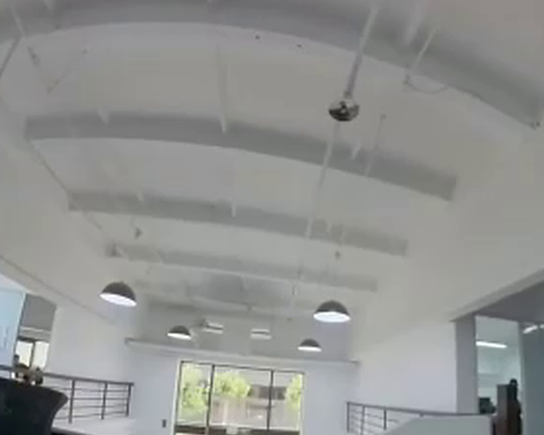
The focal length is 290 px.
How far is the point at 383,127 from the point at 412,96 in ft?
1.579

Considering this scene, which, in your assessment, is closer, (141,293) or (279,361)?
(279,361)

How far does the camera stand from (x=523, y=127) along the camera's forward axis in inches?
83.92

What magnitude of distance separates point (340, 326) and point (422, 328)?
221.2 cm

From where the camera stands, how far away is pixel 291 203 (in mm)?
4335

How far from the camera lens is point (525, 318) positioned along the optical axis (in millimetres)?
3026

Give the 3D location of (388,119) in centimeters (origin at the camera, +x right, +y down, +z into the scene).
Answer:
(109.5, -103.7, 293.5)

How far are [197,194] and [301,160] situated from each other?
177.3cm

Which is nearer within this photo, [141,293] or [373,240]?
[373,240]

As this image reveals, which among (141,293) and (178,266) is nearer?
(178,266)

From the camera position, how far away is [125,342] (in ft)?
19.572

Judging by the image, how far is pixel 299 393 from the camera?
16.467 feet

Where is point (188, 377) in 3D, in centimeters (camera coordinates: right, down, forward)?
(-186.8, 301.7, 556.9)

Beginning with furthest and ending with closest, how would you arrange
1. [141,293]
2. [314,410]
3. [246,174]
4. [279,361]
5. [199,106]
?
[141,293], [279,361], [314,410], [246,174], [199,106]

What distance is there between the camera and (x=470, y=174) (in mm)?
3060

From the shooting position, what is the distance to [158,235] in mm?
5209

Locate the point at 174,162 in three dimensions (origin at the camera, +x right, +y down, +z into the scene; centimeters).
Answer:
(-123.3, -71.1, 410.2)

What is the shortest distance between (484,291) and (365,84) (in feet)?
7.496

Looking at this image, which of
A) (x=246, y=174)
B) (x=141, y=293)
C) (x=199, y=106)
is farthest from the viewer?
(x=141, y=293)

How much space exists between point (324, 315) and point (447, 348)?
5.646ft

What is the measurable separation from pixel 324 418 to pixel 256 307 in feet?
8.484

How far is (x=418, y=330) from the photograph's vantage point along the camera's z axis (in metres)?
3.785

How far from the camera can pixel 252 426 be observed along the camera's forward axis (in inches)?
188.84
